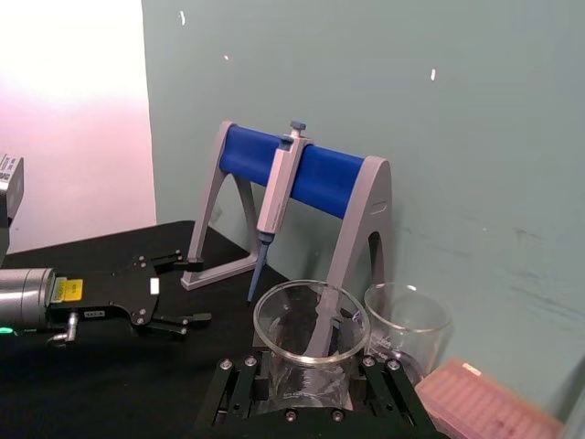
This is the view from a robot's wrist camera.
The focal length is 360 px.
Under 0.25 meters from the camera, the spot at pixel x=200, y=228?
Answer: No.
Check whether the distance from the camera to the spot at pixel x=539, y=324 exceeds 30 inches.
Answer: No.
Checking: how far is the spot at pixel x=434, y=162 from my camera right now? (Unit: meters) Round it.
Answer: About 0.41 meters.
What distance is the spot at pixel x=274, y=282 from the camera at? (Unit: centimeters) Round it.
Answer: About 65 centimeters.
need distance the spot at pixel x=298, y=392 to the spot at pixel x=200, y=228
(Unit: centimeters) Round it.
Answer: About 47 centimeters.
